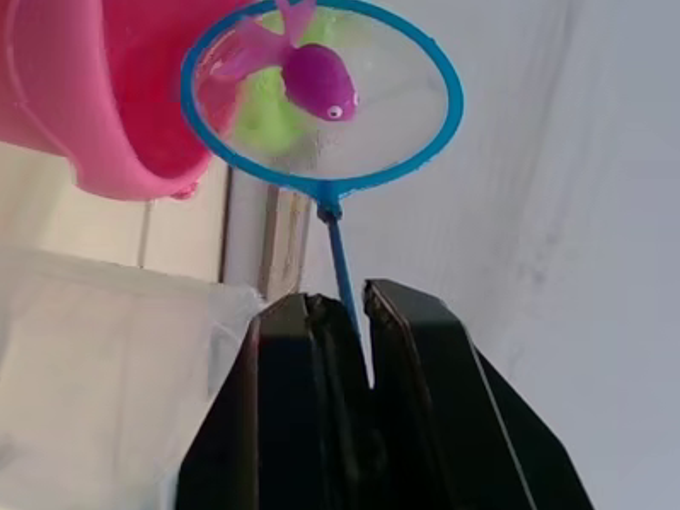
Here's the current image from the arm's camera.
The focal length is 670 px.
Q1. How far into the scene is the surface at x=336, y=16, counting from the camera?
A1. 7.5 inches

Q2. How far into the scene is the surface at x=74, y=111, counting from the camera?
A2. 6.2 inches

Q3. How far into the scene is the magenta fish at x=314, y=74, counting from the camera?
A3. 7.0 inches

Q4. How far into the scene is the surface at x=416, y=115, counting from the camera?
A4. 7.2 inches

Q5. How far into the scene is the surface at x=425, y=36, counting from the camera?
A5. 7.8 inches

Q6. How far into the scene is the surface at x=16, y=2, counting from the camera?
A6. 5.9 inches

